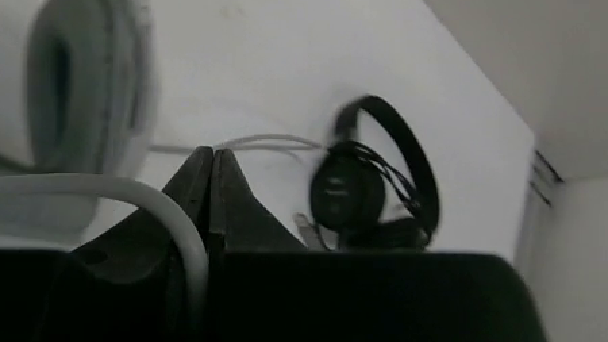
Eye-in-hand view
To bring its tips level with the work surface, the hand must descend 25.3 centimeters.
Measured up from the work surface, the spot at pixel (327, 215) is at 2.6 centimeters.
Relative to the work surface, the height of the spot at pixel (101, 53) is 14.7 centimeters.
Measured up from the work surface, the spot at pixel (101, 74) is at 14.4 centimeters.
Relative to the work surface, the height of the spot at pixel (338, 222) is 3.7 centimeters.
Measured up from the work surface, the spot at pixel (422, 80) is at 0.0 centimeters.
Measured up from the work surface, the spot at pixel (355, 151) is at 5.2 centimeters.
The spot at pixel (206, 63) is 0.0 centimeters above the work surface.
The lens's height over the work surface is 38.0 centimeters.
